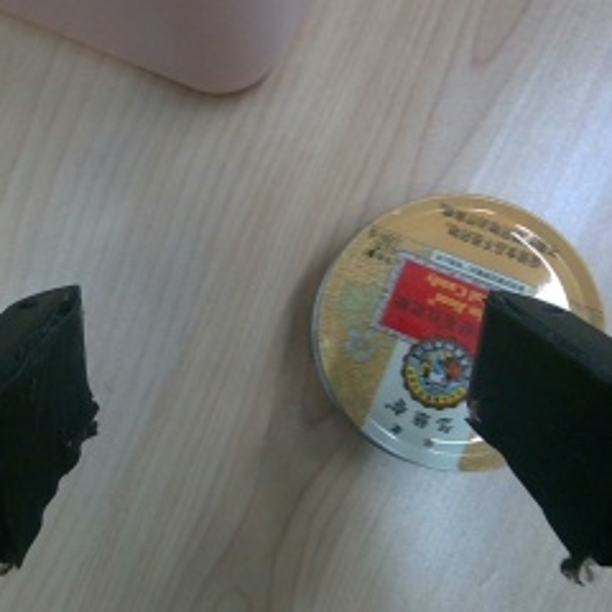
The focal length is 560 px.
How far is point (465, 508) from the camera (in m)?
0.155
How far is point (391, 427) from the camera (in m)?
0.137
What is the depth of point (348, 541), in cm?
15.9
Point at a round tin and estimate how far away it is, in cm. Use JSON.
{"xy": [452, 248], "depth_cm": 13.9}
